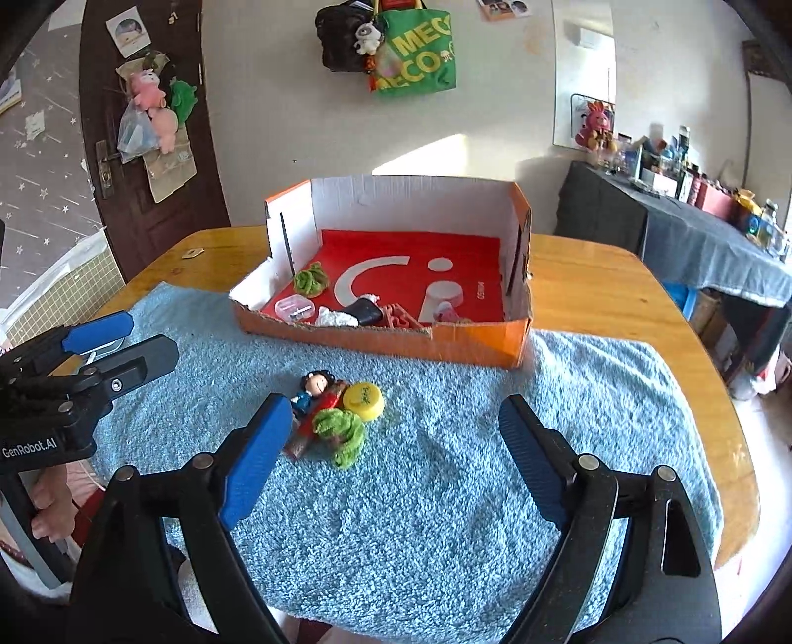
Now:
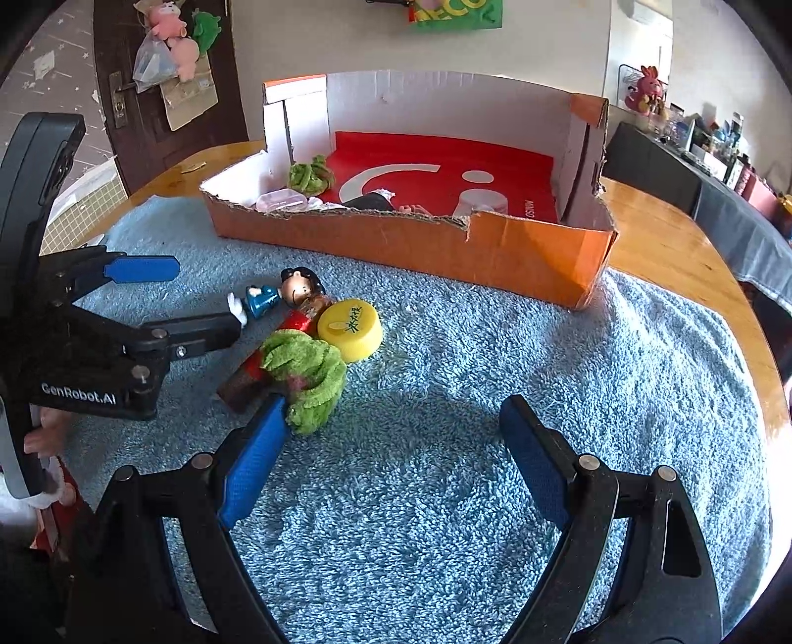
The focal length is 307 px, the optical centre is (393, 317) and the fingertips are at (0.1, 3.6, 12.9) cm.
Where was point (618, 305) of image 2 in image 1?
[543, 361]
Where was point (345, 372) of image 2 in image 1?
[364, 429]
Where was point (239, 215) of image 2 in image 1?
[267, 322]
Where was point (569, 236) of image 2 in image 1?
[497, 329]
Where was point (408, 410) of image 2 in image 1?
[406, 446]
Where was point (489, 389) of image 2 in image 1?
[453, 429]
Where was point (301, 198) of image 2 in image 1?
[308, 304]
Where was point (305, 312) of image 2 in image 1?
[335, 393]
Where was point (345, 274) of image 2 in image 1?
[352, 362]
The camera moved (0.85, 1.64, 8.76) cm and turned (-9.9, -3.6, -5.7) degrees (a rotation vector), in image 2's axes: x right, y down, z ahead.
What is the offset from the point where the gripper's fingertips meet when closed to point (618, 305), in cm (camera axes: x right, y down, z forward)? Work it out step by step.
Match in image 1: (543, 361)
Lens distortion: too large to triangulate
Depth by eye ≈ 14.9 cm
Right of the camera ≈ 13.6 cm
Down from the camera ≈ -0.7 cm
Offset = (right, down, depth) − fingertips = (13.6, -0.7, 14.9) − (0.1, 3.6, 12.9) = (13.5, -4.3, 2.0) cm
Would closing now pinch that exact spot? no
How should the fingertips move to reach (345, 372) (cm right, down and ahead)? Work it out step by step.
Match in image 1: (364, 429)
Lens distortion: small
Without the rotation = (364, 429) rotated by (9.9, 3.6, 5.7) degrees = (376, 369)
Disparity in x = 376 − 345 = 31 px
Pixels from centre = 376 − 393 = -17 px
Depth = (focal length × move right − pixels from centre × move ahead) ÷ disparity = (307 × 0.85 − (-17) × 8.76) ÷ 31 = (260.95 − (-148.92)) ÷ 31 = 409.87 ÷ 31 = 13.2 cm
Right of the camera = (x − centre x) × depth ÷ focal length = (345 − 393) × 13.2 ÷ 307 = -2.1 cm
Down from the camera = (y − centre y) × depth ÷ focal length = (372 − 317) × 13.2 ÷ 307 = 2.4 cm
Offset = (right, down, depth) − fingertips = (-2.1, 2.4, 13.2) − (0.1, 3.6, 12.9) = (-2.2, -1.2, 0.3) cm
Would closing now pinch that exact spot? maybe
